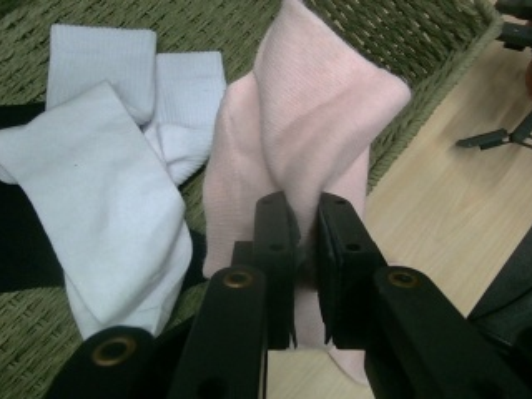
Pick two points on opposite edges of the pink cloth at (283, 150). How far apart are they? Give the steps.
True size ≈ 5.7 cm
Endpoints: (217, 123), (364, 183)
Size in the image = √((364 − 217)² + (183 − 123)²) = 159 px
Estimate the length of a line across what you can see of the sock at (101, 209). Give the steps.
True size ≈ 14.9 cm
Endpoints: (50, 111), (162, 324)
Size in the image = √((162 − 50)² + (324 − 111)²) = 241 px
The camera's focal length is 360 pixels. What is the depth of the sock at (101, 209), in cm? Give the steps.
Distance from the camera = focal length × true size / size in the image = 360 × 14.9 / 241 = 22.3 cm
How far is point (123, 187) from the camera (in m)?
0.23
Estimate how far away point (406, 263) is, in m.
0.32
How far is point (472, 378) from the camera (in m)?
0.05
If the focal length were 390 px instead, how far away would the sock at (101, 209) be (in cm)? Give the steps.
Distance from the camera = focal length × true size / size in the image = 390 × 14.9 / 241 = 24.1 cm
